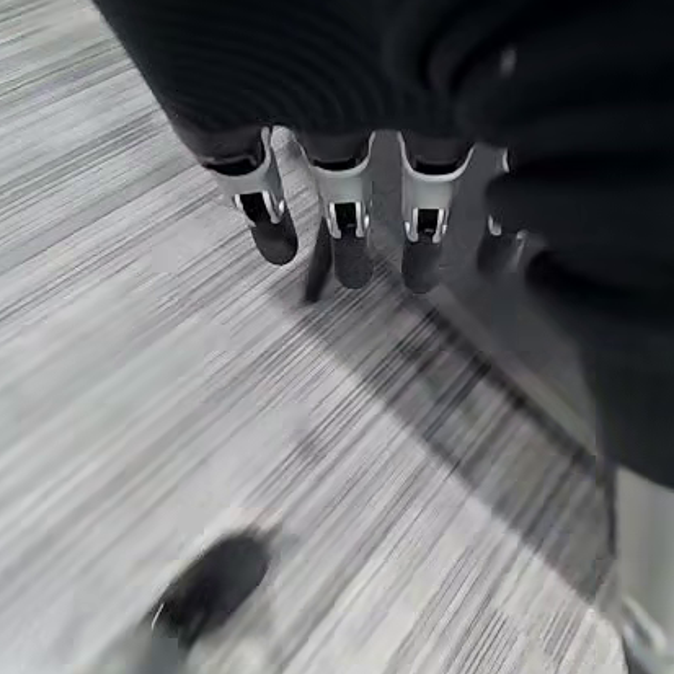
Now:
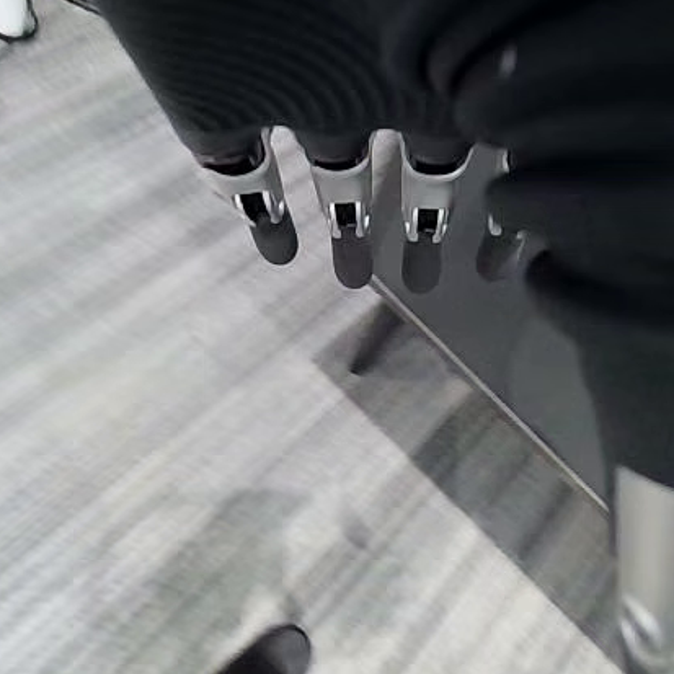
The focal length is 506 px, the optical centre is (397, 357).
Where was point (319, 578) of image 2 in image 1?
[272, 491]
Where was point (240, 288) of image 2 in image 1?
[196, 222]
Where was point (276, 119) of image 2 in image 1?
on the gripper
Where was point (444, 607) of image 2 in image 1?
[395, 518]
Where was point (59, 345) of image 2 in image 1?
[9, 275]
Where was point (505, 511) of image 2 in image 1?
[453, 430]
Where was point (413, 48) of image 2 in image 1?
on the gripper
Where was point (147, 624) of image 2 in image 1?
[100, 533]
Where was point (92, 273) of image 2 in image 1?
[42, 210]
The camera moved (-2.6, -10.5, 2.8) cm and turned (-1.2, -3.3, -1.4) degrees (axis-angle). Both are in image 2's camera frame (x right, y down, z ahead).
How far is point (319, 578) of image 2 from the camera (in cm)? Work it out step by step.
In image 1: (272, 491)
Lens distortion: small
With the camera's turn undone = (272, 491) rotated by (1.2, 3.3, 1.4) degrees = (300, 475)
Disparity in y = 475 - 578 = -103 px
Pixels from centre = 475 - 357 = 118 px
Depth = (focal length * move down - pixels from centre * move ahead) / disparity = (506 * (-10.5) - 118 * 2.8) / (-103) = (-5313 - 330.4) / (-103) = -5643.4 / (-103) = 54.8 cm
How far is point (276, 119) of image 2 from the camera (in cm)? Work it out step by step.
In image 1: it moves with the camera, so can't triangulate
Depth by eye ≈ 8.6 cm
